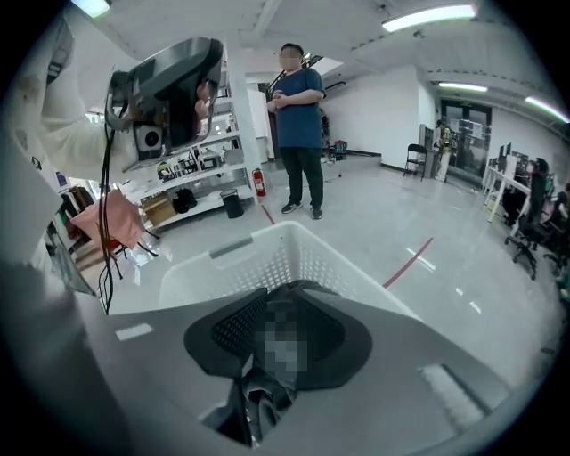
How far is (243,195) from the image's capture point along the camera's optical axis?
1.976 metres

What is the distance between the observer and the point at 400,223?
121.3 centimetres

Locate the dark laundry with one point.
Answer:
(260, 400)

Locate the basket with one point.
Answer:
[268, 259]

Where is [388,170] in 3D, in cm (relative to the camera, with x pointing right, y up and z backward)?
(282.7, 145.0, -288.3)

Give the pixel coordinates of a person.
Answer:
(298, 117)

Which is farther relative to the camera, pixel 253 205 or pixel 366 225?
pixel 253 205

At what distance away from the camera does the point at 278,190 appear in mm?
2424

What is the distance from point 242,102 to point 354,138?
3.841 m

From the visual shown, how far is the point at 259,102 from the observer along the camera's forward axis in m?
3.252

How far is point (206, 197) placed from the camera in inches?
82.76

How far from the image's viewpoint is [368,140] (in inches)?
130.41

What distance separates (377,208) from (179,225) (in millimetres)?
2896

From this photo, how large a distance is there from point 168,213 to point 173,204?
0.154 meters

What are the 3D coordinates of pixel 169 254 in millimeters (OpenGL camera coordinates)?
(-1354, -351, -1334)

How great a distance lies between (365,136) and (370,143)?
0.277m

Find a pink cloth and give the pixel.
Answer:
(111, 218)

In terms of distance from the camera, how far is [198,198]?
2135 millimetres

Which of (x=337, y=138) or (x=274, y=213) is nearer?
(x=274, y=213)

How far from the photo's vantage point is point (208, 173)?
1.636 m

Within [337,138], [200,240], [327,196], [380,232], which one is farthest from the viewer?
[337,138]
